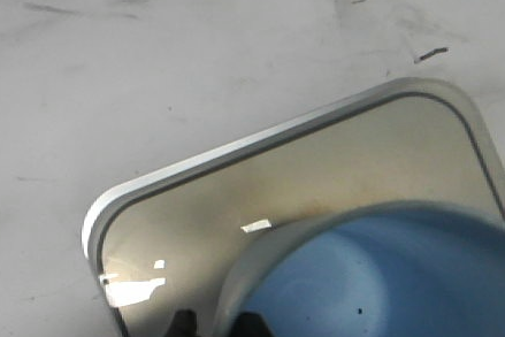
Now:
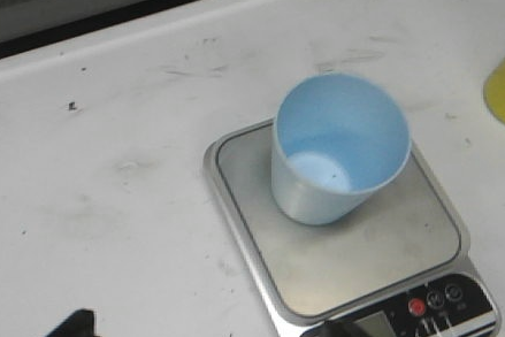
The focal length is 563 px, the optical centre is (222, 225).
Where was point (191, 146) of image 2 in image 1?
[73, 177]
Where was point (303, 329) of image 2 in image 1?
out of view
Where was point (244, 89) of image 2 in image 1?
[183, 47]
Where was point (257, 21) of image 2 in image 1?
out of view
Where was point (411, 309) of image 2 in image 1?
out of view
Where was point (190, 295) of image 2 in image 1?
out of view
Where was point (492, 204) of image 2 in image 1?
out of view
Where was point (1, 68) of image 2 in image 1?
out of view
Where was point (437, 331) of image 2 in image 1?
out of view
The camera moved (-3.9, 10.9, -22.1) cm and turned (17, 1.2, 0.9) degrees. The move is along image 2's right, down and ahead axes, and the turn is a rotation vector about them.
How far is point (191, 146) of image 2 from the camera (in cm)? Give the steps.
In image 1: (73, 177)
Lens distortion: small
With the camera's turn undone = (73, 177) rotated by (-17, -1.2, -0.9) degrees = (58, 349)
Parallax in y = 349 - 146 = 203 px
Pixels from centre = 349 - 225 = 124 px
Depth = (focal length × move down - pixels from centre × move ahead) / parallax = (563 × 10.9 - 124 × (-22.1)) / 203 = (6136.7 - (-2740.4)) / 203 = 8877.1 / 203 = 43.7 cm
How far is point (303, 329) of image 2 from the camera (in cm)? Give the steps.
In image 1: out of view, so can't triangulate
Depth by eye ≈ 37.0 cm
